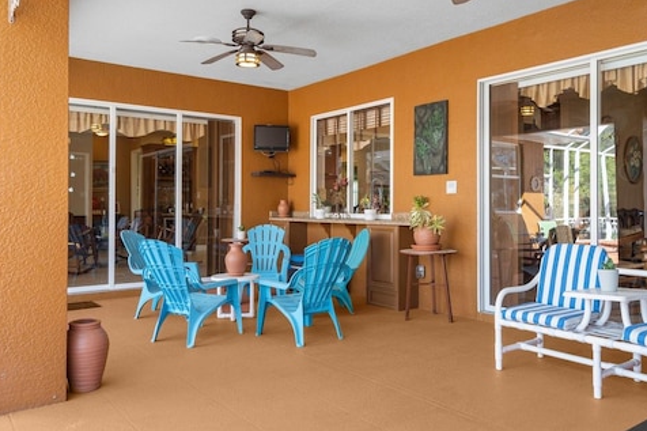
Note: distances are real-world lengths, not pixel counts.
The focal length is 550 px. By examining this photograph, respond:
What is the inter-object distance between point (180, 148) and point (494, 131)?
4219mm

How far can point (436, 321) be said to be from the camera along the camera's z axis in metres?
5.54

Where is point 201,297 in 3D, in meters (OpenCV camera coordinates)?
(-1.05, 0.71, 4.87)

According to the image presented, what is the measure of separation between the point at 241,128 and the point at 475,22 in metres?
3.86

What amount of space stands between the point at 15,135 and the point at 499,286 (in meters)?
4.43

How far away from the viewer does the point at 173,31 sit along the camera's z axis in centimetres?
563

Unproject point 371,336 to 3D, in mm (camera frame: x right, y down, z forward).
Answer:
(433, 1075, 4927)

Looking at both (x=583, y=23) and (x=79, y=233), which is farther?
(x=79, y=233)

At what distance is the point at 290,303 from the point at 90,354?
65.1 inches

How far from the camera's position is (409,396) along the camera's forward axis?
3.38 metres

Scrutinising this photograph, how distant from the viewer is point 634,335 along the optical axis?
123 inches

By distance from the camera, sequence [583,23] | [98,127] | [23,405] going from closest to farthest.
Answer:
1. [23,405]
2. [583,23]
3. [98,127]

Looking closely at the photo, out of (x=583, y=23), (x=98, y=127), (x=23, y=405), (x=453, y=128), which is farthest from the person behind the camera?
(x=98, y=127)

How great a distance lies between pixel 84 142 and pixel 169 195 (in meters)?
1.24

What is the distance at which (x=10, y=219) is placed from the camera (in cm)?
321

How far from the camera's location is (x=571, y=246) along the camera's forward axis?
4077 mm

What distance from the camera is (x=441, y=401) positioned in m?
3.28

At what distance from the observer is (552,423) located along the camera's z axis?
2929 mm

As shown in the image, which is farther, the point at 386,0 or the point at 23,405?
the point at 386,0

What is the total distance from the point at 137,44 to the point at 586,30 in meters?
4.54

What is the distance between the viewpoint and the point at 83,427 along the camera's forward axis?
299 cm

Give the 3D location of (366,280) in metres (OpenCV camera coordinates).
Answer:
(0.52, 0.78, 6.65)
